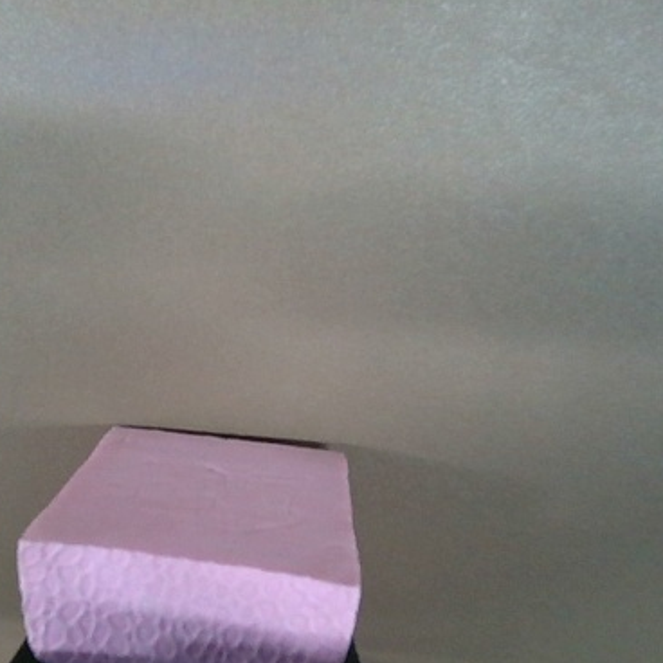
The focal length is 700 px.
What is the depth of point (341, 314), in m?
0.166
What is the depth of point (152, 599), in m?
0.120
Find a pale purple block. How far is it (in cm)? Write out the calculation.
Position in the image: (190, 568)
Endpoints: (24, 612), (346, 648)
Size in the image = √((346 − 24)² + (648 − 612)²) = 324 px
Actual size ≈ 5.7 cm
Distance = focal length × actual size ÷ size in the image = 700 × 5.7 ÷ 324 = 12.3 cm
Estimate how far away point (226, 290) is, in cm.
16.4
